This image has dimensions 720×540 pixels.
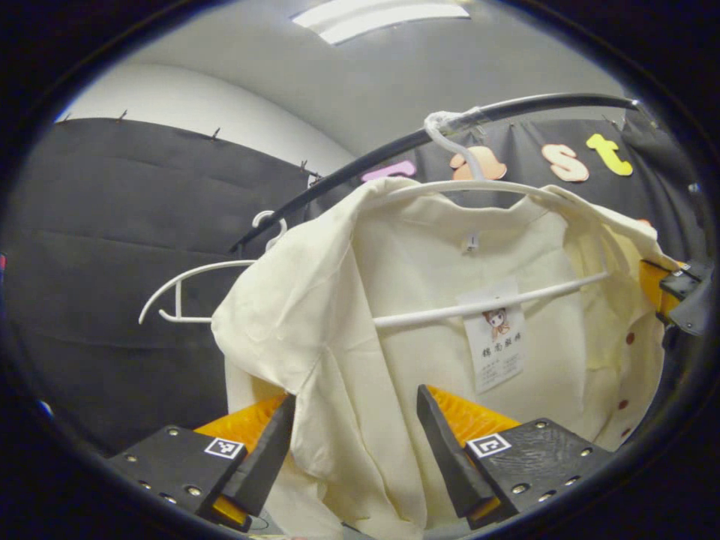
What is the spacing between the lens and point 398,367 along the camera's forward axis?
0.504 ft

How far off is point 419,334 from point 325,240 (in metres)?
0.098

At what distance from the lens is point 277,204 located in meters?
1.127

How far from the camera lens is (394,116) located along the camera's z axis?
1899mm

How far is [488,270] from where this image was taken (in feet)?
0.573

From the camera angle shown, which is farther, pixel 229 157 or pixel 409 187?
pixel 229 157

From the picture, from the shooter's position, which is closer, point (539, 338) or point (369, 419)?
point (369, 419)

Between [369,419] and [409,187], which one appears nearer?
[369,419]

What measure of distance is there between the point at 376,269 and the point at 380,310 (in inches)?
1.26

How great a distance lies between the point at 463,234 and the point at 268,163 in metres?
1.317

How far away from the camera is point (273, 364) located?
0.372 ft

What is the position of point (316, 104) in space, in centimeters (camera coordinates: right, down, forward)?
(-41.7, -186.1, 180.6)

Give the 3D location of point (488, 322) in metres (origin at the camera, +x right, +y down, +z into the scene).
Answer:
(0.100, 0.046, 0.163)

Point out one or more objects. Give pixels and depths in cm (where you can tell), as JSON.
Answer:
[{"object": "cream shirt", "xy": [400, 322], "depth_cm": 15.6}, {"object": "white hanger", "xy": [478, 307]}, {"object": "black rail", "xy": [415, 139], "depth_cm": 20.3}]

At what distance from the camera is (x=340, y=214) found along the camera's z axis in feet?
0.466

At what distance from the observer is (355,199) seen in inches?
5.76

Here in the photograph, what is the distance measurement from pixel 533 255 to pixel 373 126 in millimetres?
2551

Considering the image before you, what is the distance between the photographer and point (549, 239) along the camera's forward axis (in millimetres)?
157
